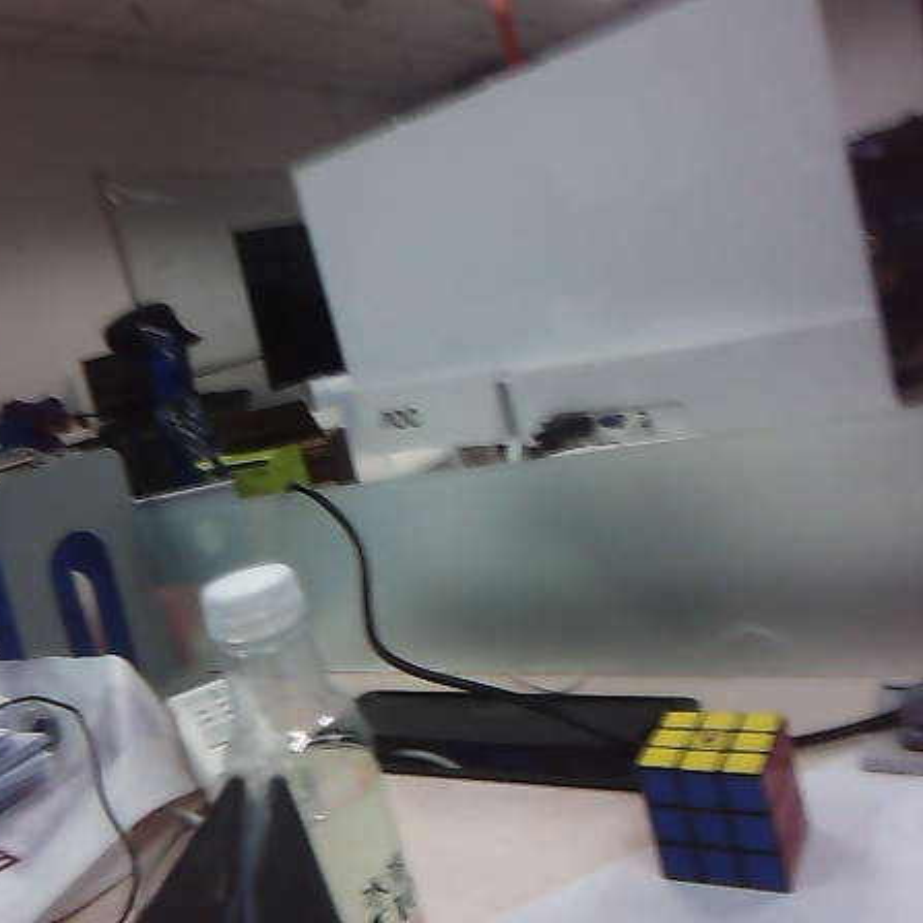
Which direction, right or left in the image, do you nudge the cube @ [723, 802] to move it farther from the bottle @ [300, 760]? right
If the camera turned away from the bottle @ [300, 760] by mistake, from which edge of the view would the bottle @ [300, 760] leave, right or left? left
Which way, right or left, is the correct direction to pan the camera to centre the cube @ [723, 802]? right
